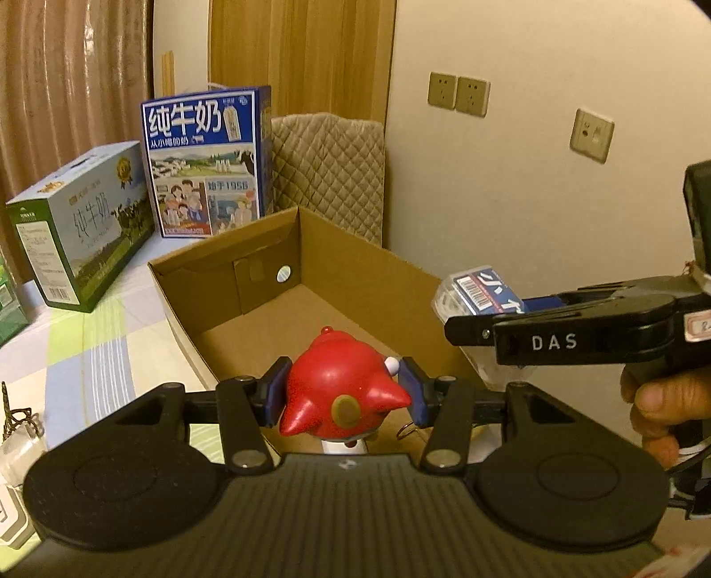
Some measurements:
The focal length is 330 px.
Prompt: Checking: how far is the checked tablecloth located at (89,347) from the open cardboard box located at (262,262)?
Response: ~11.4 inches

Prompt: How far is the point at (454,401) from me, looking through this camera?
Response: ~3.4 inches

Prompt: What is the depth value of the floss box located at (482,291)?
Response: ~8.2 inches

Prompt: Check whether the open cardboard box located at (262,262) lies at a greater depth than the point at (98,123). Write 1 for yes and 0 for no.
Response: 0

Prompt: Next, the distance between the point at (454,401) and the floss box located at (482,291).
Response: ~5.5 inches

